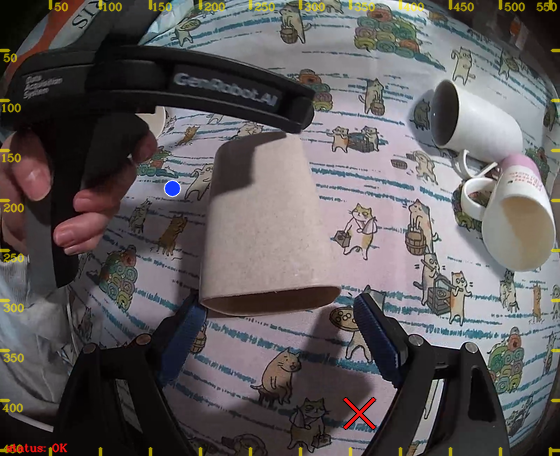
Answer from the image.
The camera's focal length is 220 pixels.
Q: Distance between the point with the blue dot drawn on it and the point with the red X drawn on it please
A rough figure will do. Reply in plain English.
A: The point with the blue dot drawn on it and the point with the red X drawn on it are 260 mm apart.
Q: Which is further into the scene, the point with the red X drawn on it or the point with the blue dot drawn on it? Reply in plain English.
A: In terms of distance to the camera, between the point with the red X drawn on it and the point with the blue dot drawn on it the larger belongs to the point with the blue dot drawn on it.
